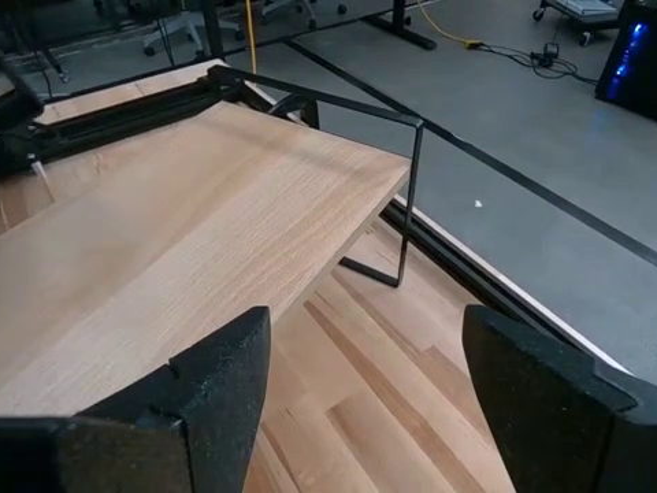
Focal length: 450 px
> Please tell me the depth of the shelf board near 158,234 as seen from the camera. Measure in millimetres.
288 millimetres
> Determine the distance from the point at 60,356 to the shelf board near 158,234. Measure in millimetres.
93 millimetres
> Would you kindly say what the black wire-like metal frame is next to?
The black metal frame is next to the end of the light wooden board.
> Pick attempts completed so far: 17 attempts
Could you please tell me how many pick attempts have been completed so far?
17 attempts
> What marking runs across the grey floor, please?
A dark straight line
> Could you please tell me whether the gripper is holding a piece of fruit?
No, the gripper is not holding any fruit.
